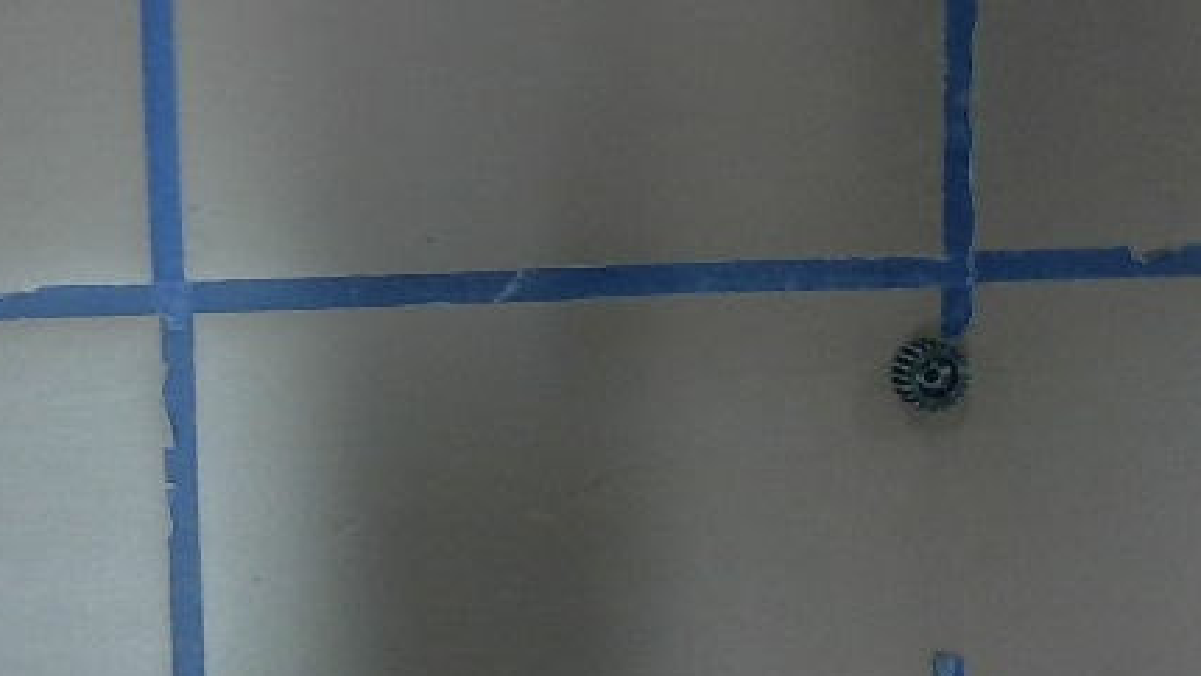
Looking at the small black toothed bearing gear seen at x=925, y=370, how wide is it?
About 0.025 m, judging by the image.
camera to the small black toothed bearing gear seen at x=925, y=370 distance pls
It's about 0.403 m away.
